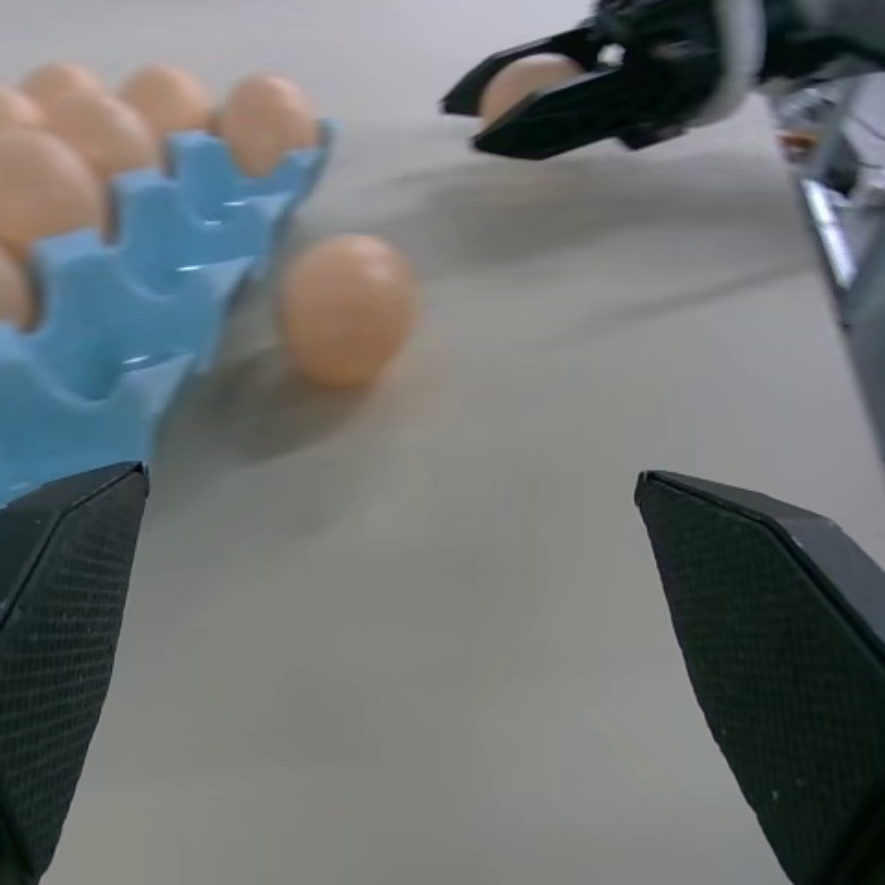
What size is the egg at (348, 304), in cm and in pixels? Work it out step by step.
Real size: about 4.4 cm
Opposite edges: (337, 387), (358, 237)
Size in the image = sqrt((358 - 337)^2 + (387 - 237)^2) = 151 px
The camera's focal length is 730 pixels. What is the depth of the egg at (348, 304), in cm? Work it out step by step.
Distance from the camera = focal length * real size / size in the image = 730 * 4.4 / 151 = 21.3 cm
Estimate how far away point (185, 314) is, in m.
0.205
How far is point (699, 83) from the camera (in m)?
0.271
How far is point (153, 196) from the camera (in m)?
0.243
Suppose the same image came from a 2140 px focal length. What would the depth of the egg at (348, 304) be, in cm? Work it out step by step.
Distance from the camera = focal length * real size / size in the image = 2140 * 4.4 / 151 = 62.4 cm
